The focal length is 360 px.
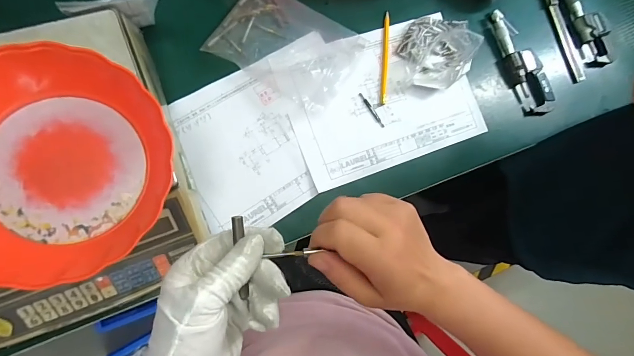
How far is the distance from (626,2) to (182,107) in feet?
2.530

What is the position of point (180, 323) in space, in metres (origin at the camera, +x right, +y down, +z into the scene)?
(-0.080, 0.086, 0.211)

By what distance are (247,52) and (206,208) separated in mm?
227

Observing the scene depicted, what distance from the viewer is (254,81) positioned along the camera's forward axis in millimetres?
516

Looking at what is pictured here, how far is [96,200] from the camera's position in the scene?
14.13 inches

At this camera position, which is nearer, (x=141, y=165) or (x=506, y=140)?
(x=141, y=165)

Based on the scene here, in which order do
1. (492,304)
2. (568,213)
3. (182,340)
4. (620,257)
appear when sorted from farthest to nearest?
1. (568,213)
2. (620,257)
3. (492,304)
4. (182,340)

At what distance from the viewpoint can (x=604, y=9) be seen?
63.1 centimetres

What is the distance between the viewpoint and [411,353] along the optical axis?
14.49 inches

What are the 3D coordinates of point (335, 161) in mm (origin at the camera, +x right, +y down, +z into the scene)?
(27, -24, 523)

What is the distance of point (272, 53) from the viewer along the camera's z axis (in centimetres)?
52.3

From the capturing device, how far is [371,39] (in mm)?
550

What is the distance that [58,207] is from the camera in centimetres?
35.0

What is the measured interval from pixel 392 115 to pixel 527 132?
0.758 feet

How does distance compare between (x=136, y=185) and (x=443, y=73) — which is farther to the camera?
(x=443, y=73)

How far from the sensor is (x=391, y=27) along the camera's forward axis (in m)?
0.562

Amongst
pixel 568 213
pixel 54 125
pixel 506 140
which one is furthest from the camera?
pixel 506 140

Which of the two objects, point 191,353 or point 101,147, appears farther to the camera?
point 101,147

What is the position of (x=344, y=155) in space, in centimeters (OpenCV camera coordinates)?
(4.0, -3.4, 52.7)

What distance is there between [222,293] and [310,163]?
0.309 m

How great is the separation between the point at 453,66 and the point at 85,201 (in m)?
0.507

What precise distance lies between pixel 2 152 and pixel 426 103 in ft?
1.717

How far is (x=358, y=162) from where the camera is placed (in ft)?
1.734
